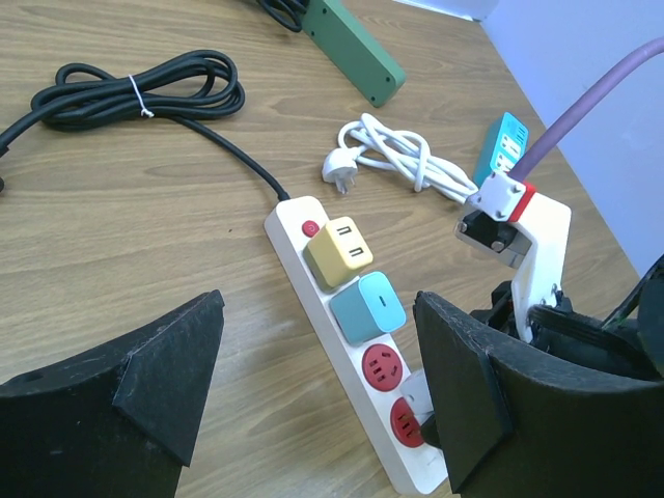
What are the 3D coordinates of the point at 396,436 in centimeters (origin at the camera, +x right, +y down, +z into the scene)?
(4.5, 13.3, 29.6)

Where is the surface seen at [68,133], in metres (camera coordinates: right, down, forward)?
(-0.203, -0.093, 0.306)

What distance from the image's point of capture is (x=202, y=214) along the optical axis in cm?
33.1

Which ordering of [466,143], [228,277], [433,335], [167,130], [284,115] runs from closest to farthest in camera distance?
[433,335] < [228,277] < [167,130] < [284,115] < [466,143]

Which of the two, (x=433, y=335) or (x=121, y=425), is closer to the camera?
(x=121, y=425)

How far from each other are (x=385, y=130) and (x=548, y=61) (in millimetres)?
504

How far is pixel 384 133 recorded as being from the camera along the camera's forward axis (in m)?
0.45

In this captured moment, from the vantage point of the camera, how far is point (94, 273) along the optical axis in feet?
0.90

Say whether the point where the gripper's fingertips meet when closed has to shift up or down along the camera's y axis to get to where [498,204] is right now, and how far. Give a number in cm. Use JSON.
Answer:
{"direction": "up", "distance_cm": 4.0}

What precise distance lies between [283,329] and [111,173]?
0.587 feet

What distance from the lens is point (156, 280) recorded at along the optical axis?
29.1cm

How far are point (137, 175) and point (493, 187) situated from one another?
0.26 metres

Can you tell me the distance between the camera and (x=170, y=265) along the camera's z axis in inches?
11.84

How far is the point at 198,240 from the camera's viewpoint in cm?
32.0

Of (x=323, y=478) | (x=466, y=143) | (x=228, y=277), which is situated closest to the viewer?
(x=323, y=478)

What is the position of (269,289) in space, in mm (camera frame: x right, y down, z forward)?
(-53, 29, 330)

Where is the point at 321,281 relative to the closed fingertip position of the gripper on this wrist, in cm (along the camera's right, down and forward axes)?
(-0.5, 0.4, 16.3)

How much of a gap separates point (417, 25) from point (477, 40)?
0.16m

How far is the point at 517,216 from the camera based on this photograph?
0.621 feet

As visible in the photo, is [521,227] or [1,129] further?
[1,129]

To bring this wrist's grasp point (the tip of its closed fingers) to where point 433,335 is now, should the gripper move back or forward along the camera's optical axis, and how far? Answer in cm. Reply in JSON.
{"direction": "back", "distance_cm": 2.4}

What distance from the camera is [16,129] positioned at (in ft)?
0.87

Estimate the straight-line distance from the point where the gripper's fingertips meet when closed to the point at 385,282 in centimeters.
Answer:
14.7

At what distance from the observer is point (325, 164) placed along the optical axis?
1.301 feet

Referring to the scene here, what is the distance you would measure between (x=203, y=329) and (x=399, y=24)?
0.66 m

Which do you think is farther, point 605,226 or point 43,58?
point 605,226

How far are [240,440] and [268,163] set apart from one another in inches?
9.48
